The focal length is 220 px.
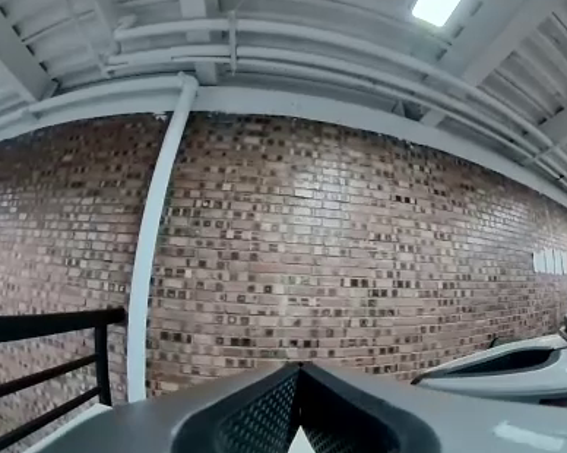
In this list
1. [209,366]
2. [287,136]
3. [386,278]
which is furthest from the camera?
[287,136]

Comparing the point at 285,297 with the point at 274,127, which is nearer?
the point at 285,297

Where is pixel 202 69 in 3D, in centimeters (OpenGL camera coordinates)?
(-61.3, 119.0, -148.0)

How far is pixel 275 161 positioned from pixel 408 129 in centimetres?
117.7

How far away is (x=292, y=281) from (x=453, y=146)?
1887 mm

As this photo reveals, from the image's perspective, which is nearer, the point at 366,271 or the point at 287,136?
the point at 366,271

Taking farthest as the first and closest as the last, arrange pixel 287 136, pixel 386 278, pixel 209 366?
pixel 287 136, pixel 386 278, pixel 209 366

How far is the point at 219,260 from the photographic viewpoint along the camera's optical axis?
1.231m

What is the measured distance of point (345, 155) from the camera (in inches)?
59.46

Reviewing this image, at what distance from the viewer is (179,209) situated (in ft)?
4.259

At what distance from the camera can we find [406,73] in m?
1.404

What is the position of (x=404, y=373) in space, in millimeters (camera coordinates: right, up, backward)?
(770, -929, -1099)

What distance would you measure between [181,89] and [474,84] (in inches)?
84.91

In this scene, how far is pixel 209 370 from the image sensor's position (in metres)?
1.044

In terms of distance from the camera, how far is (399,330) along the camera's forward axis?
118.2 centimetres

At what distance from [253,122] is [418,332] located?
6.017ft

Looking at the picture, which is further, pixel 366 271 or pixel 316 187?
pixel 316 187

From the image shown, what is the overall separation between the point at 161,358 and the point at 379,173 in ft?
6.042

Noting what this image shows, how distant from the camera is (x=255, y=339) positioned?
3.663 feet

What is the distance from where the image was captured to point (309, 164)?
146.1 centimetres

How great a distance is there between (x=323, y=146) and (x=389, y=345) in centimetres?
139.8

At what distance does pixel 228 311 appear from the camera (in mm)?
1151

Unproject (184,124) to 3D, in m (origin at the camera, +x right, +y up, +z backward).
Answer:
(-0.640, 0.670, -1.353)
